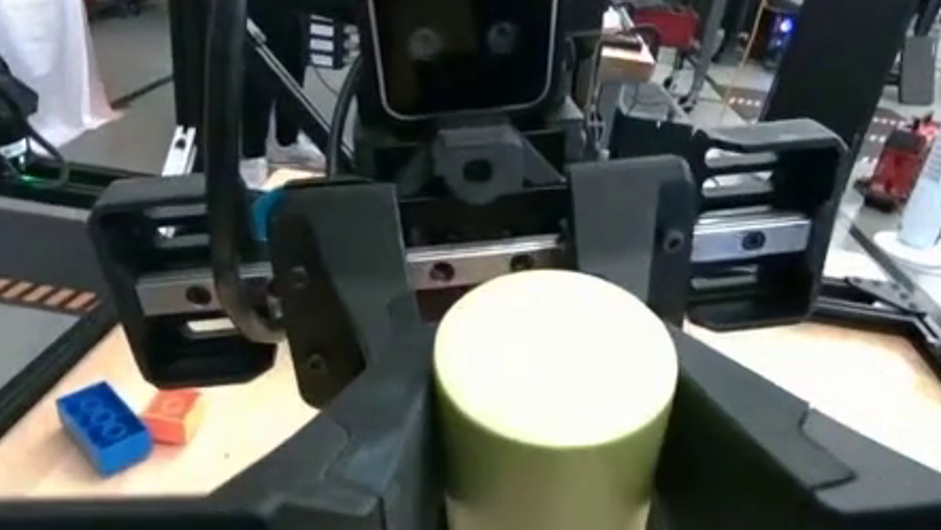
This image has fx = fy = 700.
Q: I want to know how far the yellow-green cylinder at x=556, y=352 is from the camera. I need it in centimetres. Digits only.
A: 8.3
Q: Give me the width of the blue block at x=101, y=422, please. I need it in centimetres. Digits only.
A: 3.7
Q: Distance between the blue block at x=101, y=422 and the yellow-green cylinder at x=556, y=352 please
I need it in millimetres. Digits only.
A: 437
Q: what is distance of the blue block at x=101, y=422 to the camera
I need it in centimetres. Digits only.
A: 43.5
